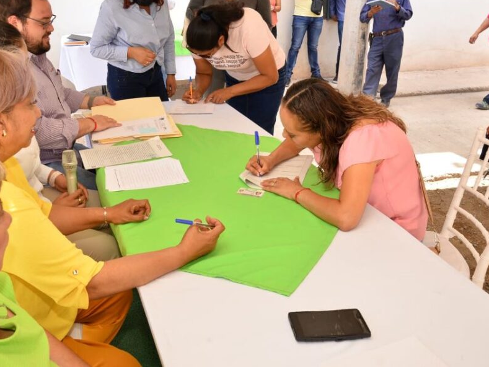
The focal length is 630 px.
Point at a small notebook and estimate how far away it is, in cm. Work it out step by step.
Location: (280, 171)
Edge pixels: (243, 181), (313, 159)
Apparent span = sqrt((313 - 243)**2 + (181 - 159)**2) = 73 px
Physical span ~ 19.6 cm
Depth = focal length * physical span / apparent span = 630 * 19.6 / 73 = 169.2 cm
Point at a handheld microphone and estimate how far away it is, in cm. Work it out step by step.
Location: (70, 170)
Edge pixels: (68, 150), (72, 192)
Apparent span = sqrt((72 - 68)**2 + (192 - 150)**2) = 42 px
Physical span ~ 11.9 cm
Depth = focal length * physical span / apparent span = 630 * 11.9 / 42 = 178.5 cm
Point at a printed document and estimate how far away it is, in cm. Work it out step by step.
Location: (124, 154)
Edge pixels: (82, 159), (167, 148)
Apparent span = sqrt((167 - 82)**2 + (159 - 148)**2) = 86 px
Physical span ~ 25.2 cm
Depth = focal length * physical span / apparent span = 630 * 25.2 / 86 = 184.6 cm
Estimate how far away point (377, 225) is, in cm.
142.1
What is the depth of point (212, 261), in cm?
131.9
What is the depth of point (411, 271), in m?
1.282
